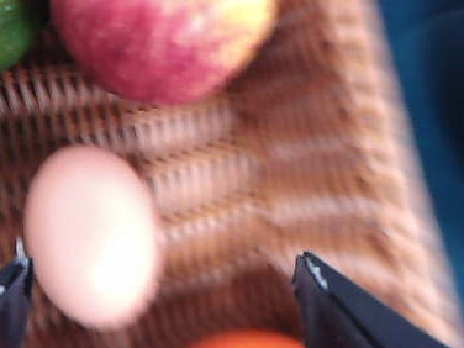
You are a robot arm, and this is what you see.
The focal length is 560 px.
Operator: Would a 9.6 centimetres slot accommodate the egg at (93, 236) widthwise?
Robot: yes
